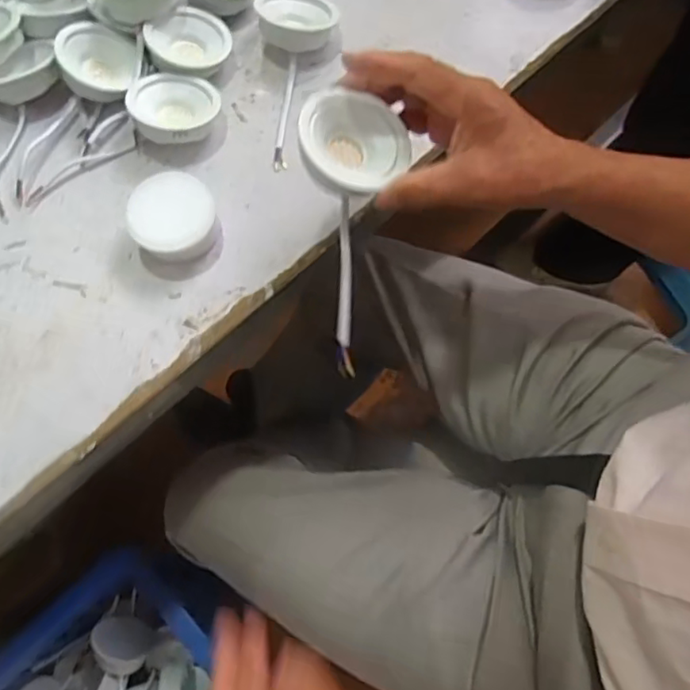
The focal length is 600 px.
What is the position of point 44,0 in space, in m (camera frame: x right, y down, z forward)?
(-0.268, -0.308, 0.489)

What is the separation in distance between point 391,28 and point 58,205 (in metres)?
0.325

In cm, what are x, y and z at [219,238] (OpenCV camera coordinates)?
(-9.4, -8.0, 43.4)

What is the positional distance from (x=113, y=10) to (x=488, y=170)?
1.119 ft

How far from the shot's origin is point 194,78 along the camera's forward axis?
46.3 cm

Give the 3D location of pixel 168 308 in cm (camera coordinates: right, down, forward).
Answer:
(-12.6, -2.6, 41.6)

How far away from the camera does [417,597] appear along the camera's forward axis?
0.461 meters

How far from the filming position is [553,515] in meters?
0.416

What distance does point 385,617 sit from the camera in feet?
1.491

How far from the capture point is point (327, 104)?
35.4 cm

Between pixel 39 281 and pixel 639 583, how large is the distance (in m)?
0.416

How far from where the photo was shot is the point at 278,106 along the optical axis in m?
0.484

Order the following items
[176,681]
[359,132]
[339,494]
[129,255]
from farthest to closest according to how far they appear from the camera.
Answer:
1. [176,681]
2. [339,494]
3. [129,255]
4. [359,132]

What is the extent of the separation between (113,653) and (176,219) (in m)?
0.538

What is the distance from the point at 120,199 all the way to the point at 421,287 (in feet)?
0.935

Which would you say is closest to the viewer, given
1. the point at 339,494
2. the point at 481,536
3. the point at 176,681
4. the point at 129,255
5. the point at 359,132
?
the point at 359,132

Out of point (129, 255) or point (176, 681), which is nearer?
point (129, 255)

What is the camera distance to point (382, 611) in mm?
457

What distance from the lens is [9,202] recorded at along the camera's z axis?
43.6cm

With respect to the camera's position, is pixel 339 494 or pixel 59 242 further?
pixel 339 494

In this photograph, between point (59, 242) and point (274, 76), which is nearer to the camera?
point (59, 242)

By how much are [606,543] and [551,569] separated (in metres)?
0.070

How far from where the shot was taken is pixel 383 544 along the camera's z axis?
0.496m
